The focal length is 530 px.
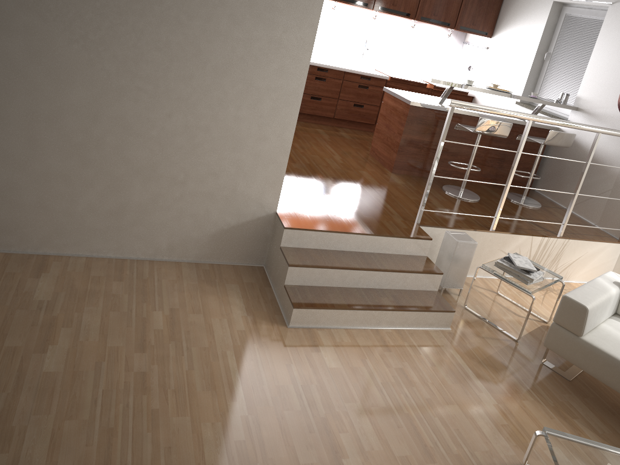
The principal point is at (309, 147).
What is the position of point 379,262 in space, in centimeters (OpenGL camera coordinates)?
(50, -83, -384)

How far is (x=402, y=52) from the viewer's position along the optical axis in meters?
7.74

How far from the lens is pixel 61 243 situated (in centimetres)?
354

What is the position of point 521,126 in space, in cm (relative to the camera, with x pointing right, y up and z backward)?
(235, 23, -590)

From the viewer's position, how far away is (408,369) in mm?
3217

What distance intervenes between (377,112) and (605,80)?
276 cm

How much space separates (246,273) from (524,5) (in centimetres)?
517

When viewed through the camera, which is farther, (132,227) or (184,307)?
(132,227)

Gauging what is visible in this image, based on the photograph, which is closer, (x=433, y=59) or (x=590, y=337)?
(x=590, y=337)

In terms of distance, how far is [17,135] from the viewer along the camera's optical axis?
3243mm

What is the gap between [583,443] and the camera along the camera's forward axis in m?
2.57

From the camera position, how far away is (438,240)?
4.44m

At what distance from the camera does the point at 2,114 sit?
3183 mm

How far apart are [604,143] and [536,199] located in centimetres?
91

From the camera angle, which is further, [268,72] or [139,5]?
[268,72]

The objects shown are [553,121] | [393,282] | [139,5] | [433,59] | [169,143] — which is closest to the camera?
[139,5]

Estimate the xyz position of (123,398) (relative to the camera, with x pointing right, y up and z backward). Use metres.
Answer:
(-0.89, -1.19, -2.52)

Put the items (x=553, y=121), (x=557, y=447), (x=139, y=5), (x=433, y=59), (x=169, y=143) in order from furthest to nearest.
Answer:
1. (x=433, y=59)
2. (x=553, y=121)
3. (x=169, y=143)
4. (x=139, y=5)
5. (x=557, y=447)

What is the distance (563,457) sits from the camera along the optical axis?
2444 mm

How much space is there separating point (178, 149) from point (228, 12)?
0.96m

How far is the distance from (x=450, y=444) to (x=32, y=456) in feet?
6.35

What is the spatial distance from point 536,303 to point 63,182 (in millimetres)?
3802

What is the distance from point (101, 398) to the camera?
2.49m
